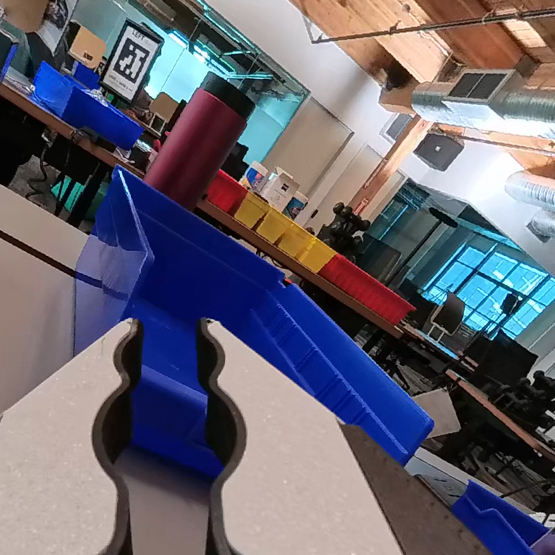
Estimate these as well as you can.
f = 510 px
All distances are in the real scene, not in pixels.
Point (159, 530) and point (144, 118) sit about two hundred fifty-nine centimetres from each other.
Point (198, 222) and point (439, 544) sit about forty-six centimetres from each other.
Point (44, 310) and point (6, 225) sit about fifteen centimetres from each other.
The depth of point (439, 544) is seven centimetres.
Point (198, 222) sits fifty-one centimetres from the camera.
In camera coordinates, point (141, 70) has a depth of two hundred forty-nine centimetres.
